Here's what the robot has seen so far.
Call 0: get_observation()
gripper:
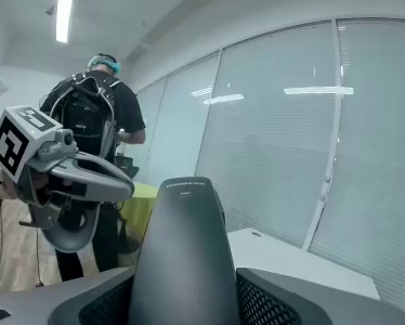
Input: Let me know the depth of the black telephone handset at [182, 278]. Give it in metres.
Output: 0.075 m.
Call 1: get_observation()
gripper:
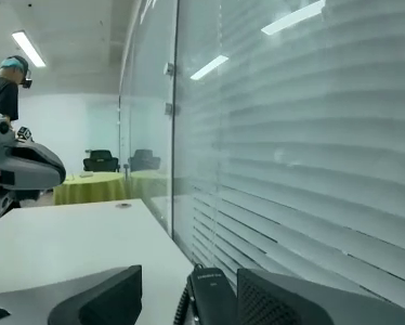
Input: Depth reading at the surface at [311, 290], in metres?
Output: 0.047 m.
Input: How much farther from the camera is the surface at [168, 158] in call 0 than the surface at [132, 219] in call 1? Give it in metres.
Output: 1.462 m.
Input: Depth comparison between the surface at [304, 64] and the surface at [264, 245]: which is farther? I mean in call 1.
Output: The surface at [264, 245].
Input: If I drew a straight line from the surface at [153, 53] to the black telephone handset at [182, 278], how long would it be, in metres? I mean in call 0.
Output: 3.914 m.
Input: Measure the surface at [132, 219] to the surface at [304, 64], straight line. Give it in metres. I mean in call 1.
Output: 0.564 m.
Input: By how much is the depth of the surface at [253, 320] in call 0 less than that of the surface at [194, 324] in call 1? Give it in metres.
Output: 0.094 m.
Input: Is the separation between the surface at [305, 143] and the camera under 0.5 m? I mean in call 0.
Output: No.
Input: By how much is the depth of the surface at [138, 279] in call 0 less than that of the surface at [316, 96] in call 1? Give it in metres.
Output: 0.064 m.
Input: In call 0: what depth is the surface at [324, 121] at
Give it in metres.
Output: 0.886 m.
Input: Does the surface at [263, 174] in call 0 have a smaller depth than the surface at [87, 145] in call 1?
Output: Yes.
